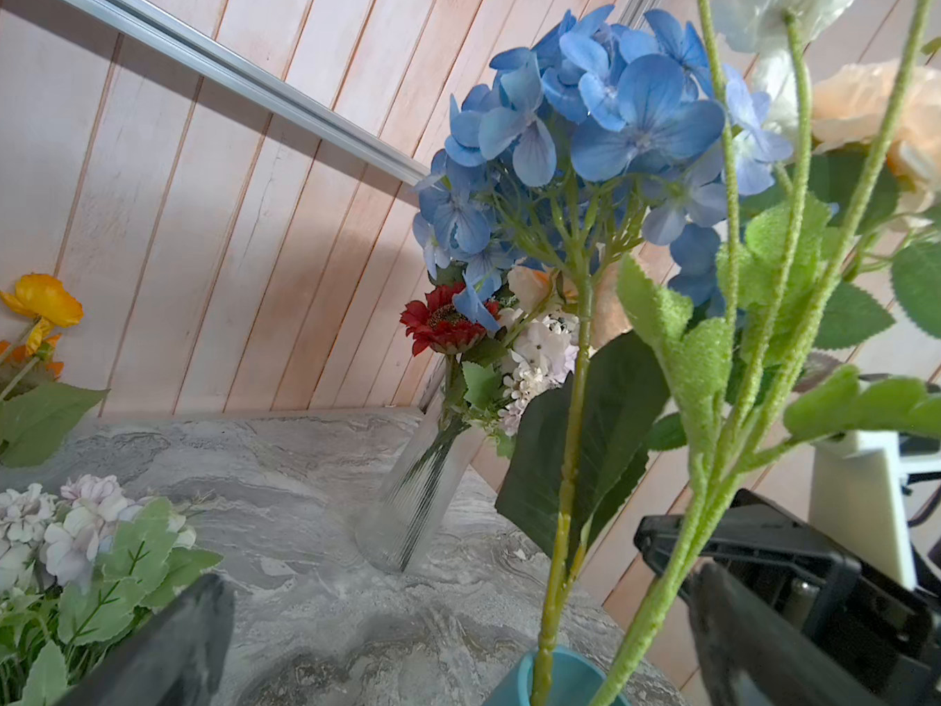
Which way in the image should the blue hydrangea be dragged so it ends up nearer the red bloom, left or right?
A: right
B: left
B
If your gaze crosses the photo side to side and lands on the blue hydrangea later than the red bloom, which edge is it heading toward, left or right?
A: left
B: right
B
